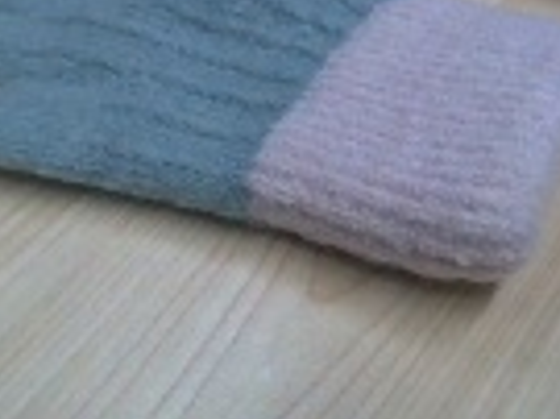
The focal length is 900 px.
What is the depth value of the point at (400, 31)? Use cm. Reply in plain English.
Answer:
The camera is separated from the point at (400, 31) by 19.9 cm.
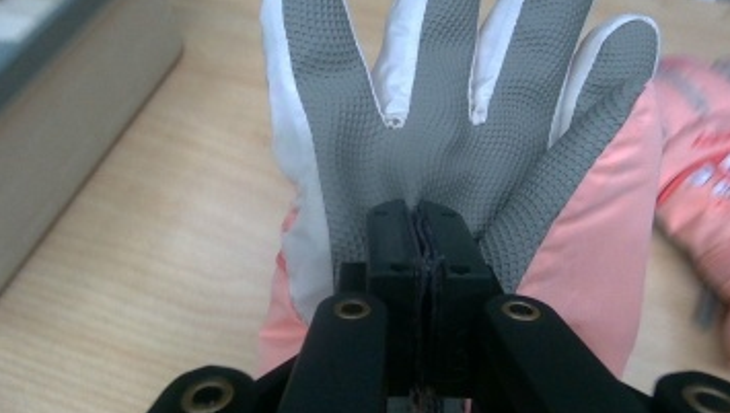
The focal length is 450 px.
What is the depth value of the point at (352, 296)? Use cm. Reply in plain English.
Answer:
The camera is separated from the point at (352, 296) by 7.5 cm.
